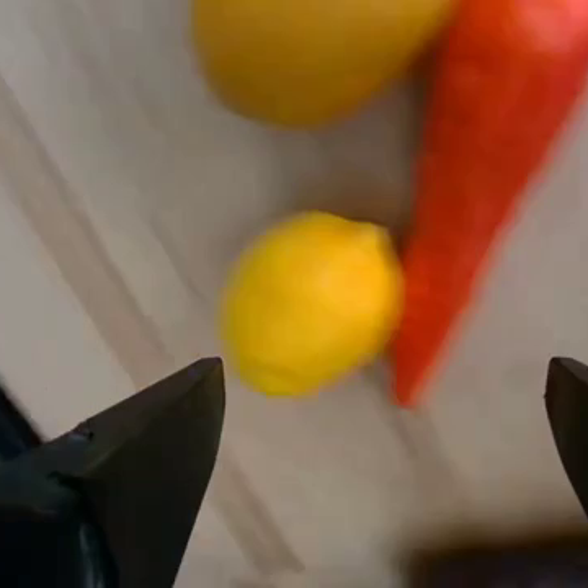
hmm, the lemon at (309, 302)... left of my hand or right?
Left
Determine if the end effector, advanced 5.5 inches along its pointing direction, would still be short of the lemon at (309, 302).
No
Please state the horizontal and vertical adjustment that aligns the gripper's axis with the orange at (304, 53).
Left 0.8 inches / up 2.6 inches
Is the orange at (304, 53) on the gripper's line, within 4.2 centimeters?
No
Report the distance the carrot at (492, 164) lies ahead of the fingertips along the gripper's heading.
2.3 inches
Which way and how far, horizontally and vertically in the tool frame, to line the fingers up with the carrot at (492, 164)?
Right 1.2 inches / up 1.5 inches
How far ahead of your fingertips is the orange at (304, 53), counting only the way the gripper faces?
1.6 inches
